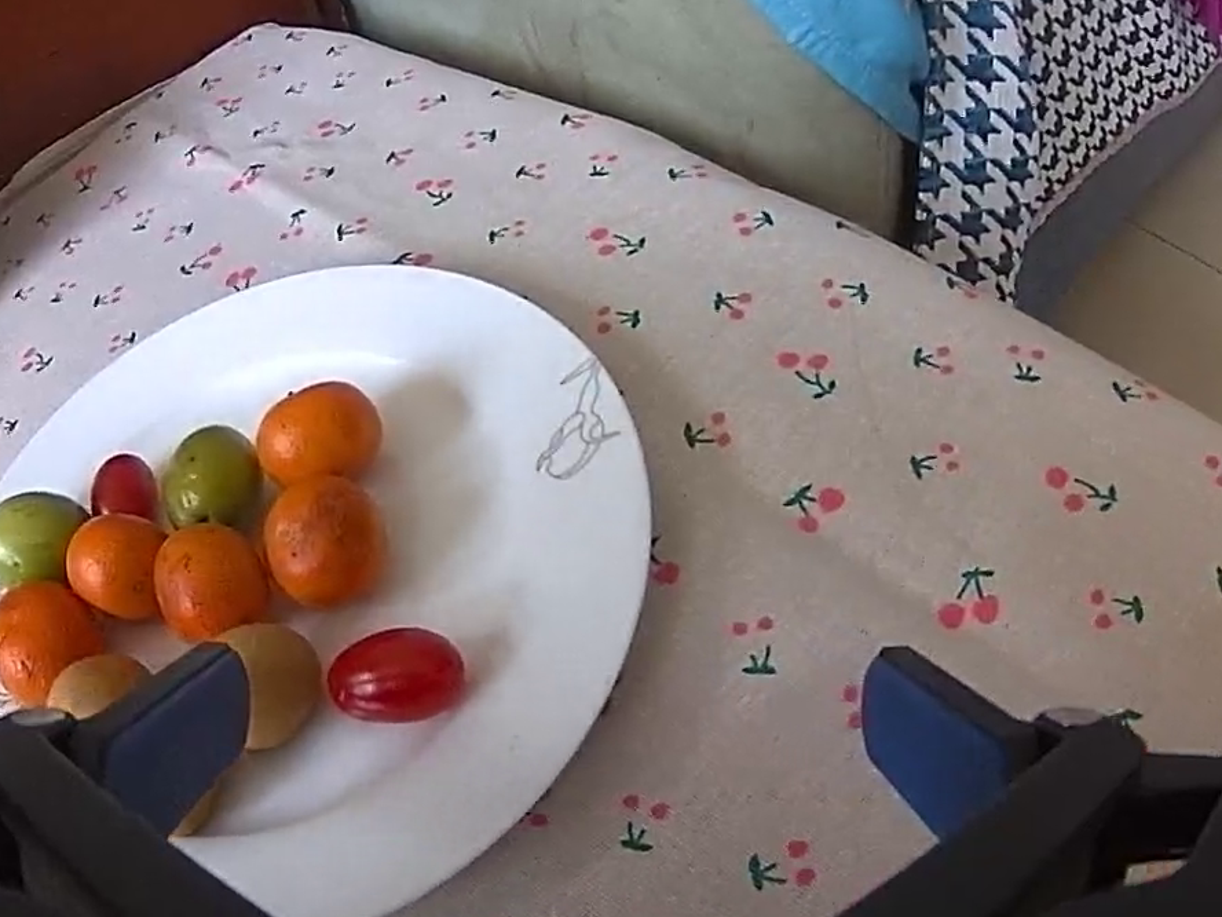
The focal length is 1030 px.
[request] What's the actual width across the orange at x=319, y=532 in centimetres? Return JSON.
[reply] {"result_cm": 2.9}
[request] Range to the white plate at x=511, y=488 in centimetres? Return JSON.
[reply] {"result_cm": 25.3}
[request] Depth to the cherry-print cloth at x=878, y=456, please. (Unit: centimetres) Return JSON.
[reply] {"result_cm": 24.4}
